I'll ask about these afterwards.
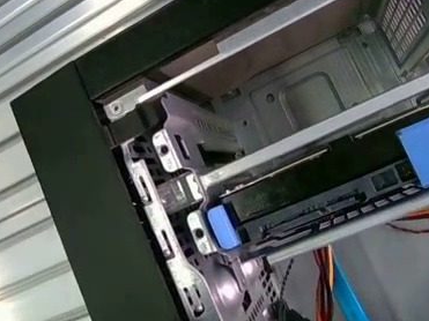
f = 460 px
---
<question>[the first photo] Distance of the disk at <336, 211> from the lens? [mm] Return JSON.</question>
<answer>{"estimate_mm": 175}</answer>
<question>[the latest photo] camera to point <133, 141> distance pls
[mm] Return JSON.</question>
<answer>{"estimate_mm": 185}</answer>
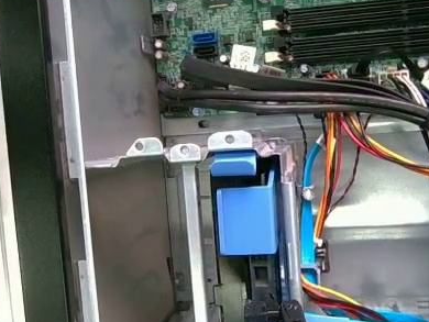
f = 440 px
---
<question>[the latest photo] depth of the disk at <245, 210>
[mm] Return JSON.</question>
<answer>{"estimate_mm": 166}</answer>
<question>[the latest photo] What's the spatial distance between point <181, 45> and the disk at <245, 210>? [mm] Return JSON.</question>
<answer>{"estimate_mm": 179}</answer>
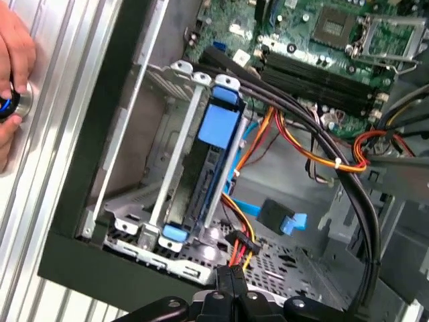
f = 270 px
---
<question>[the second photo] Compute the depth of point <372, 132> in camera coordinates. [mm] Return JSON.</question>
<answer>{"estimate_mm": 303}</answer>
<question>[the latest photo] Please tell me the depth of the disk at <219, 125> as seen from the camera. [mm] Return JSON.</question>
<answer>{"estimate_mm": 186}</answer>
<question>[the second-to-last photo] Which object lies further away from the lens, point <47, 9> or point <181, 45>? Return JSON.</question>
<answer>{"estimate": "point <181, 45>"}</answer>
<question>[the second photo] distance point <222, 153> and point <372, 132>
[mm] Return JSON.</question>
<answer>{"estimate_mm": 175}</answer>
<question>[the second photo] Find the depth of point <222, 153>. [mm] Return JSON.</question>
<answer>{"estimate_mm": 168}</answer>
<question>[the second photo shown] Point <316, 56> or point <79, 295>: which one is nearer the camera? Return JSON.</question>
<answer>{"estimate": "point <79, 295>"}</answer>
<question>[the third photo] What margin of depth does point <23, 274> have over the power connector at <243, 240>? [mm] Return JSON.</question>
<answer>{"estimate_mm": 183}</answer>
